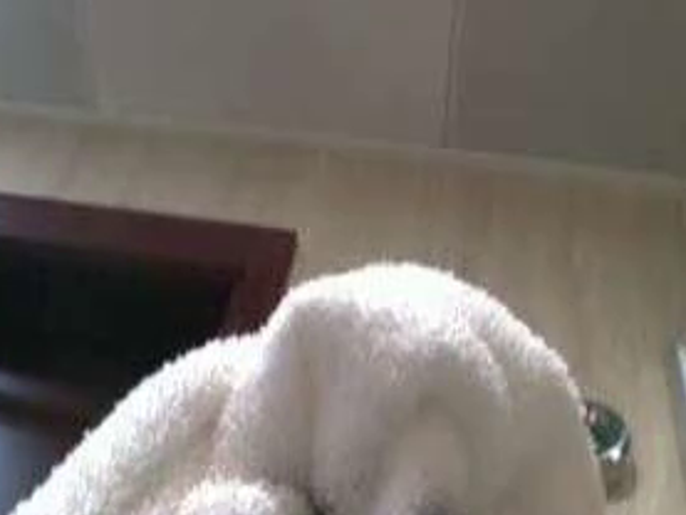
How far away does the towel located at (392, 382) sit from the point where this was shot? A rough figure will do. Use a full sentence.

Seen from the camera, the towel located at (392, 382) lies at a depth of 0.2 m.

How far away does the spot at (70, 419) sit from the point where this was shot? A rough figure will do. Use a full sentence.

Seen from the camera, the spot at (70, 419) lies at a depth of 1.1 m.

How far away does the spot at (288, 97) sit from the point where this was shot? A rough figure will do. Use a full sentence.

Seen from the camera, the spot at (288, 97) lies at a depth of 1.3 m.

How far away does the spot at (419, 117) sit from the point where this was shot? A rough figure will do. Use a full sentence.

Seen from the camera, the spot at (419, 117) lies at a depth of 1.3 m.

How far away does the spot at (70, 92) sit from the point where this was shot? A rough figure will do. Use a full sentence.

Seen from the camera, the spot at (70, 92) lies at a depth of 1.4 m.

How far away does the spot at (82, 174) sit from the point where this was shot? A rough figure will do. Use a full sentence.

Seen from the camera, the spot at (82, 174) lies at a depth of 1.3 m.

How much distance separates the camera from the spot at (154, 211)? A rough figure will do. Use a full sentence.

The distance from the camera to the spot at (154, 211) comes out to 1.2 m.

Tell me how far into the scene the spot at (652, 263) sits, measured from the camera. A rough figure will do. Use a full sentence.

The distance from the camera to the spot at (652, 263) comes out to 1.2 m.

